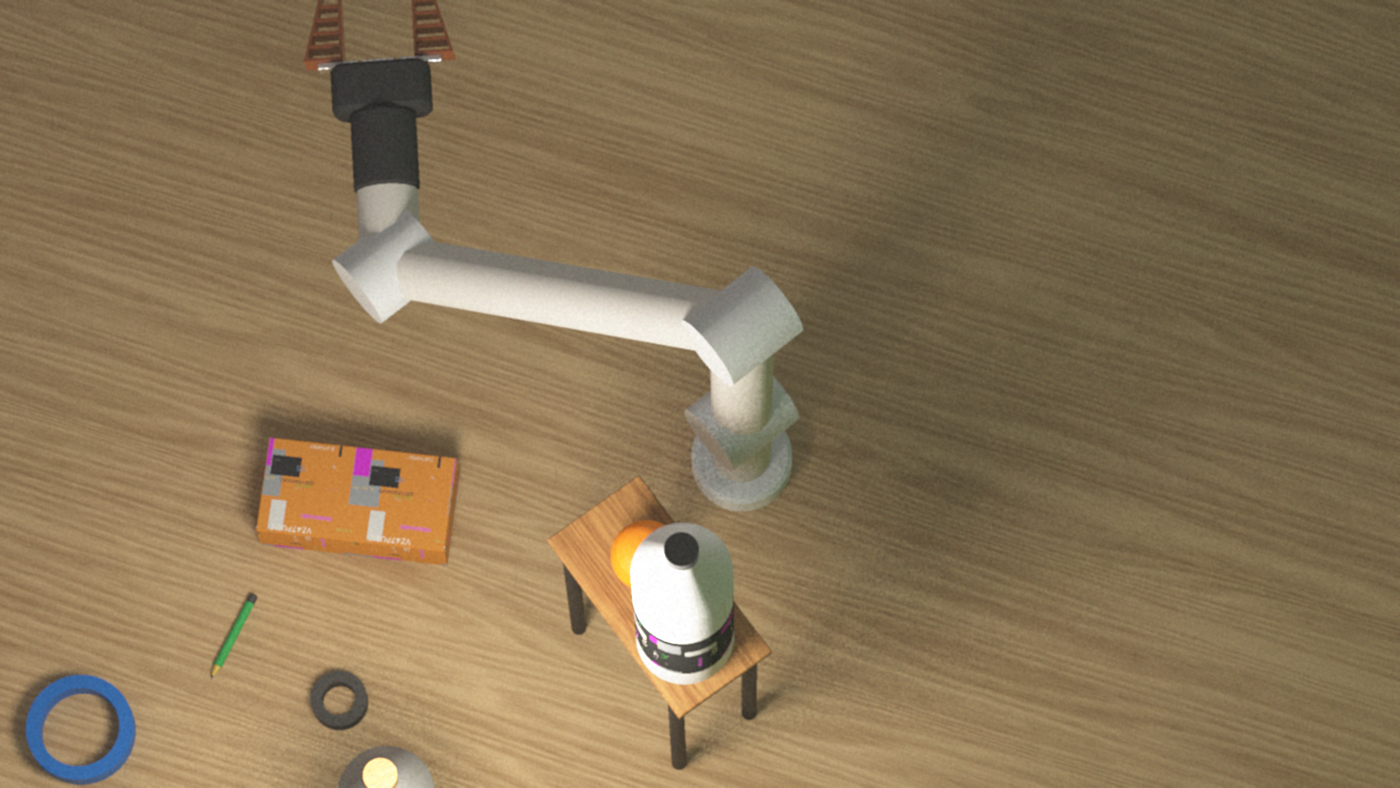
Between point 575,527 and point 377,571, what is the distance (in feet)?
1.168

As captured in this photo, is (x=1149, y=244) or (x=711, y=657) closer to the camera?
(x=711, y=657)

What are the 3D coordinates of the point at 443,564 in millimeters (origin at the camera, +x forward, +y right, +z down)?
(4995, -246, 164)

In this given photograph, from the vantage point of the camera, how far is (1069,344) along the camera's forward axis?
16.589ft

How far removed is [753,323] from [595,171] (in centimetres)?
59.6

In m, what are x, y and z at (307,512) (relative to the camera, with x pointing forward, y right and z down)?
(4.957, -0.374, 0.113)

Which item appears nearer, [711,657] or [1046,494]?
[711,657]

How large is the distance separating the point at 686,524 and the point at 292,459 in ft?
2.095

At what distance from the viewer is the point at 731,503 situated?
4.984m

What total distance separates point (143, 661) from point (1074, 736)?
2.925ft

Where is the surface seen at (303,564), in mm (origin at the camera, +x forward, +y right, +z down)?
(5000, -381, 164)

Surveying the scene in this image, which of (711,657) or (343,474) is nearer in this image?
(711,657)

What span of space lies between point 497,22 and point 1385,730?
1.115 m

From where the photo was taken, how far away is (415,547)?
4.947 meters

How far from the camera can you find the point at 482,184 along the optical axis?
16.756 ft

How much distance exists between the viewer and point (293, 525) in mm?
4954

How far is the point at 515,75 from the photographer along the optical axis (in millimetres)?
5139

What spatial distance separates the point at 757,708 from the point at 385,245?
23.51 inches

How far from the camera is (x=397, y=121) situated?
476.4cm

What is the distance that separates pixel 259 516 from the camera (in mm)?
4957

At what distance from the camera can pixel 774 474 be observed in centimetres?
498.5
